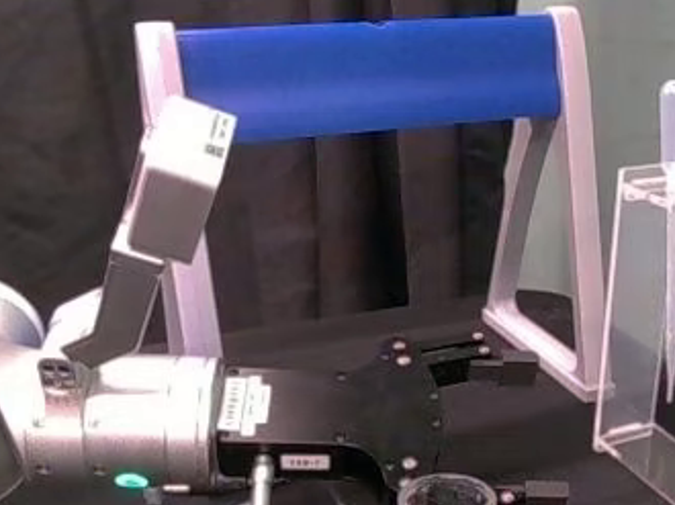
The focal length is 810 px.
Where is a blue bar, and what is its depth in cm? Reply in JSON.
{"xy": [303, 78], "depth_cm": 51.1}
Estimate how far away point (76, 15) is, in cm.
110.7
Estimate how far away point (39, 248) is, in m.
1.218
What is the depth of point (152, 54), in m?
0.474
